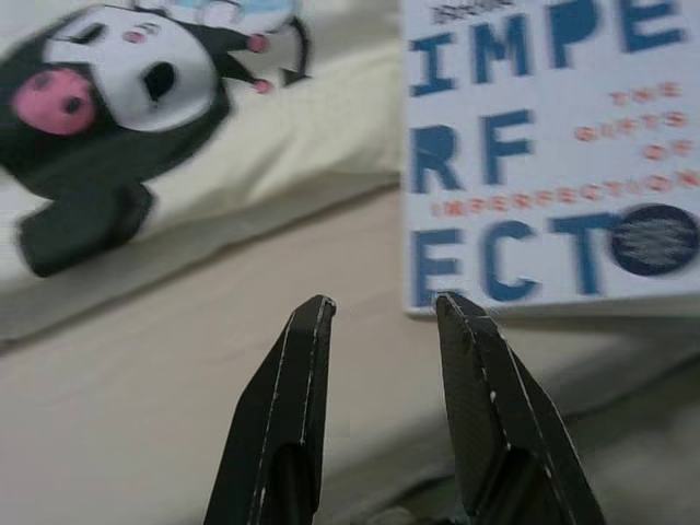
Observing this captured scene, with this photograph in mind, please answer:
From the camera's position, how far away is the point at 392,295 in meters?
0.23

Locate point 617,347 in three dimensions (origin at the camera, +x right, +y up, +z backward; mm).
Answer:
(129, -46, -215)

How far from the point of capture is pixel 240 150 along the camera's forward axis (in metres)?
0.23

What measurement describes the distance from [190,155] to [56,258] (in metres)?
0.08

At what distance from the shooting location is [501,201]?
212 mm

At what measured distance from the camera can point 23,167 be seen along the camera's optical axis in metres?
0.24

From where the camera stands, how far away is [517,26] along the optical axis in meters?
0.24

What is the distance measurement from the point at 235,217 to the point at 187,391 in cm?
8.8

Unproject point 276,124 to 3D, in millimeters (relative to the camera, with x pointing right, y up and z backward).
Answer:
(-40, 68, -235)

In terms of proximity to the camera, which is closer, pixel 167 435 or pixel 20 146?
pixel 167 435

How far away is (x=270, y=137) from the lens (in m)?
0.23

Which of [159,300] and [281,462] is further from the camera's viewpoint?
[159,300]

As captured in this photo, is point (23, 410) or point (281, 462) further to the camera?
point (23, 410)

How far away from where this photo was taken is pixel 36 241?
0.712 feet

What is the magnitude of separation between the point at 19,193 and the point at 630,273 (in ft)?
0.97

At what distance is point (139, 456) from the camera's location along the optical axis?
0.655 ft

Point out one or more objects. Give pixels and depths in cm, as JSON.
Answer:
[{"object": "book", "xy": [546, 153], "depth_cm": 21.1}]

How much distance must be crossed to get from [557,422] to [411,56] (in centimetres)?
23.0
